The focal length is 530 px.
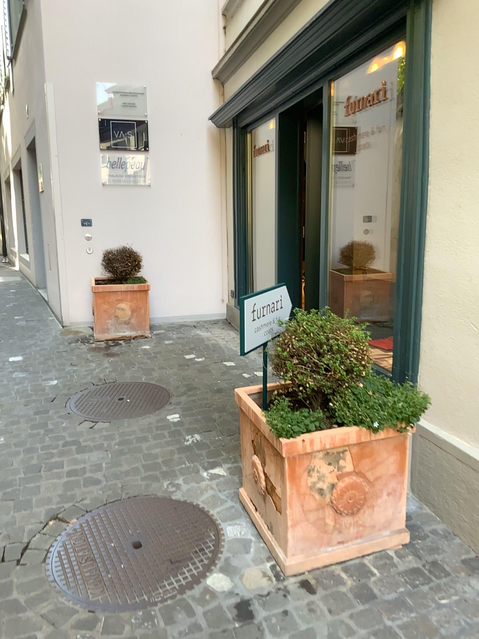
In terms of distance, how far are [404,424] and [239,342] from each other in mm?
698

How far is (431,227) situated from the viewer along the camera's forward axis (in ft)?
7.52

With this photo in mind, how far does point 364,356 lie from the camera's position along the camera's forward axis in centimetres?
212

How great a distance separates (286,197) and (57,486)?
2.89 meters

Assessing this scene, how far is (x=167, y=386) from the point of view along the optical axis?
3957mm

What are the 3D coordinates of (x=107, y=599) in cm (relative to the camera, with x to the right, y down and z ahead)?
(-49, 103, 195)

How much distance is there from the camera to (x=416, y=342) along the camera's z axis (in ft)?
7.97

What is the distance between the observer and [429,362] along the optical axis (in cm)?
236

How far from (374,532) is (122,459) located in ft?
4.66

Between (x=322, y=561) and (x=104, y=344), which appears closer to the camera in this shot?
(x=322, y=561)

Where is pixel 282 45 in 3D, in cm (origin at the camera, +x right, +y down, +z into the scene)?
(30, -195, 381)

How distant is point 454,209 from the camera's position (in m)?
2.14

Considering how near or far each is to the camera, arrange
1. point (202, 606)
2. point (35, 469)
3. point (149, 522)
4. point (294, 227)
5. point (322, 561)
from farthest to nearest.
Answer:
point (294, 227)
point (35, 469)
point (149, 522)
point (322, 561)
point (202, 606)

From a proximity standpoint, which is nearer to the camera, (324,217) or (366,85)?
(366,85)

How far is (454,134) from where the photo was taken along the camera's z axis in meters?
2.10

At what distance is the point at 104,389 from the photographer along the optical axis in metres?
3.91

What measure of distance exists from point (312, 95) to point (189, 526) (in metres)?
2.93

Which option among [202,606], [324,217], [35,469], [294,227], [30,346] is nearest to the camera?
[202,606]

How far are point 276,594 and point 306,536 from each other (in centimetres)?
23

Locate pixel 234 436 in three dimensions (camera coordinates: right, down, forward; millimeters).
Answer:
(-35, 700, 3125)

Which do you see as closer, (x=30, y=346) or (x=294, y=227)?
(x=294, y=227)

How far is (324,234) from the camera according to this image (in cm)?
361

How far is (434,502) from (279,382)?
35.7 inches
